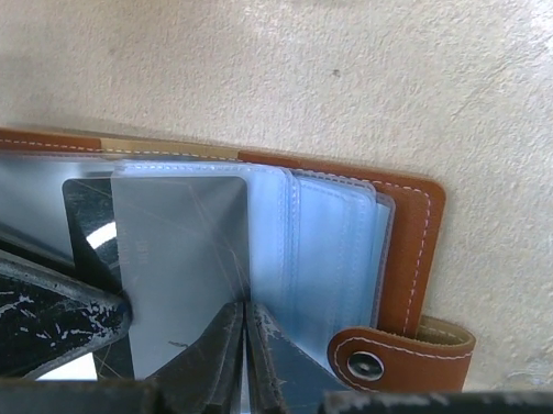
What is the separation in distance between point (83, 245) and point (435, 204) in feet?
0.346

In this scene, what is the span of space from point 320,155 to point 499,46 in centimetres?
5.0

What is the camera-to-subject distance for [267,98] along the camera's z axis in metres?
0.134

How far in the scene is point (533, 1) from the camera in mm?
110

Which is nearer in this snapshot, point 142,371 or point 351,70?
point 351,70

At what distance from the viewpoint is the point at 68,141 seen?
0.490ft

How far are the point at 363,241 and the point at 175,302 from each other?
0.062m

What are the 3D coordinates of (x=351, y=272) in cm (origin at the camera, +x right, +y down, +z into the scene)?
(2.1, 1.9, 13.4)

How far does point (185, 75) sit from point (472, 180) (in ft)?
0.275

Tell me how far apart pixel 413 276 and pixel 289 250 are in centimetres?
3.5

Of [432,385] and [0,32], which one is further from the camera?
[0,32]

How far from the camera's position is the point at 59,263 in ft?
0.467

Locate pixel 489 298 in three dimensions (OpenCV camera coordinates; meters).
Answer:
(0.058, 0.025, 0.132)

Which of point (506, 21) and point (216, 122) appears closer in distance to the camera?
point (506, 21)

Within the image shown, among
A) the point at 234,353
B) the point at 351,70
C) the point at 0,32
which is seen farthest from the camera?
the point at 0,32

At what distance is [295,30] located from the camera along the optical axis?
0.416ft

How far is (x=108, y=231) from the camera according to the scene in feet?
0.477

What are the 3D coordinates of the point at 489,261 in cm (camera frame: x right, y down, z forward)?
(5.7, 1.5, 12.9)

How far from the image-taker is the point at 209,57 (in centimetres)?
13.6

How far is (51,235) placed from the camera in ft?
0.490

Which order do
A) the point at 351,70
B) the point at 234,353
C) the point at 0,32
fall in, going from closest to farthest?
1. the point at 234,353
2. the point at 351,70
3. the point at 0,32

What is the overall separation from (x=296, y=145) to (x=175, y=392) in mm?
80

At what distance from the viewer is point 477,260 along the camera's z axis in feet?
0.427
